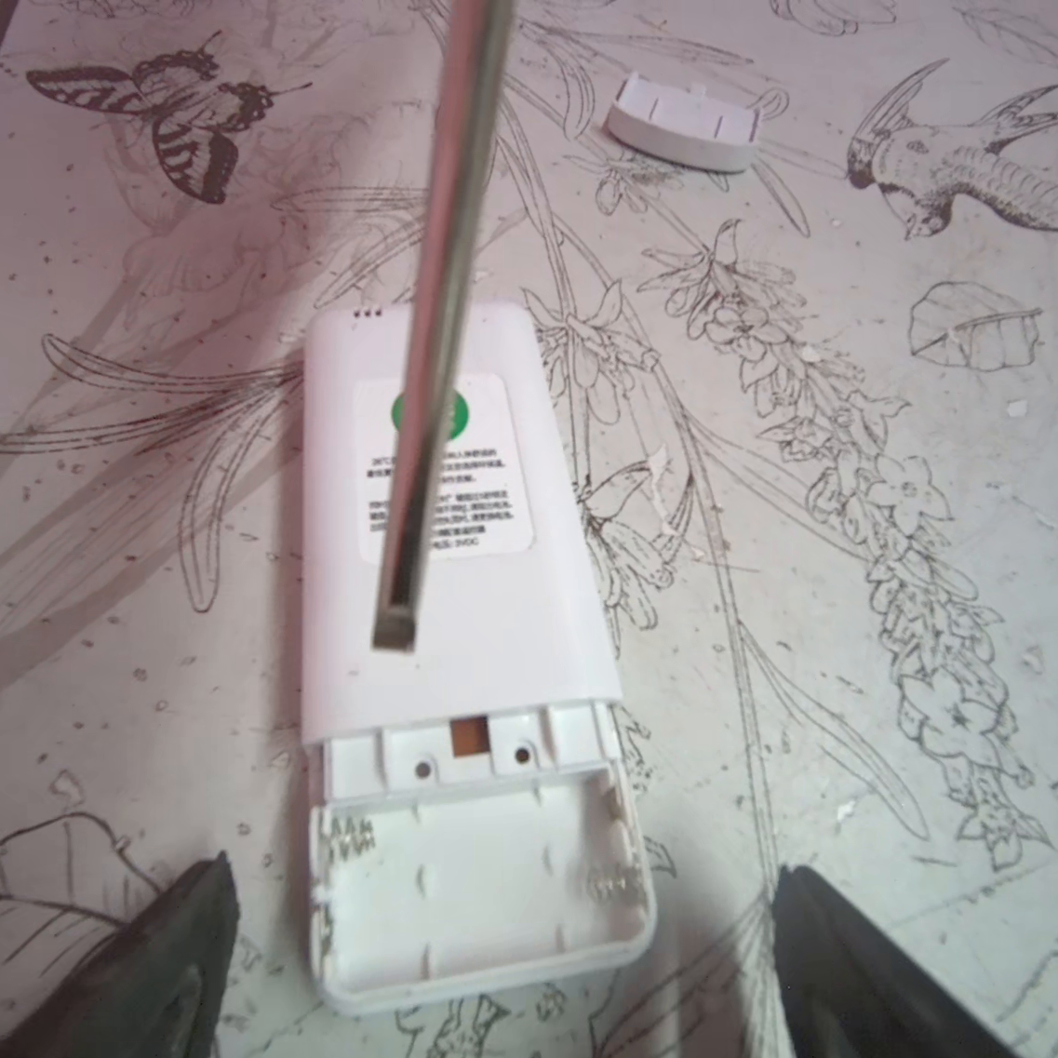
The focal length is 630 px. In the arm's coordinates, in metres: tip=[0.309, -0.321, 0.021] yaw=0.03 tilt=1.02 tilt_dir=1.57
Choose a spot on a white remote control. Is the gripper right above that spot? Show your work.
White remote control: at (462, 580)
Spot straight below the gripper: (489, 913)
Error right in the image ≈ -0.006 m
Error up in the image ≈ 0.048 m
Image right, in the arm's axes = (cos(yaw), sin(yaw)) = (cos(0.03), sin(0.03)) = (1.000, 0.030)
Image up, in the arm's axes = (-sin(yaw), cos(yaw)) = (-0.030, 1.000)
Move = error right × image right + error up × image up = -0.006 × (1.000, 0.030) + 0.048 × (-0.030, 1.000) = (-0.007, 0.048) m
Goal = tip + move = (0.309, -0.321) + (-0.007, 0.048) = (0.302, -0.273) m
Length of the move = √((-0.007)² + 0.048²) = 0.049 m
Lined up (within 0.02 m)? 0.049 ≥ 0.02, so no
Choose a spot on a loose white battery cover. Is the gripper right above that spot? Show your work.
Loose white battery cover: at (685, 127)
Spot straight below the gripper: (489, 913)
Error right in the image ≈ 0.067 m
Error up in the image ≈ 0.216 m
Image right, in the arm's axes = (cos(yaw), sin(yaw)) = (cos(0.03), sin(0.03)) = (1.000, 0.030)
Image up, in the arm's axes = (-sin(yaw), cos(yaw)) = (-0.030, 1.000)
Move = error right × image right + error up × image up = 0.067 × (1.000, 0.030) + 0.216 × (-0.030, 1.000) = (0.061, 0.218) m
Goal = tip + move = (0.309, -0.321) + (0.061, 0.218) = (0.370, -0.103) m
Length of the move = √(0.061² + 0.218²) = 0.226 m
Lined up (within 0.02 m)? 0.226 ≥ 0.02, so no
